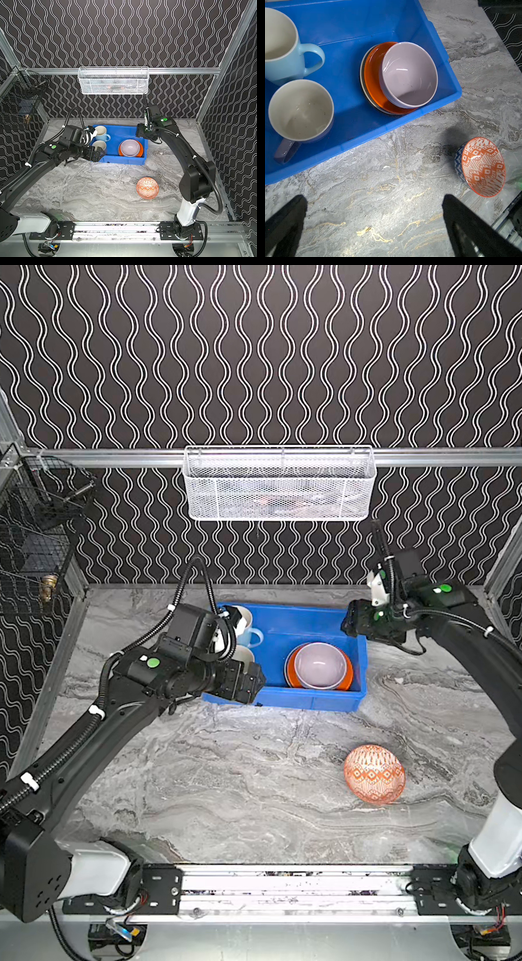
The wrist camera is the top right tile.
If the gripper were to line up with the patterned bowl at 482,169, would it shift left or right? Right
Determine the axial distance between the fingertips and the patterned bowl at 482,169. 201 mm
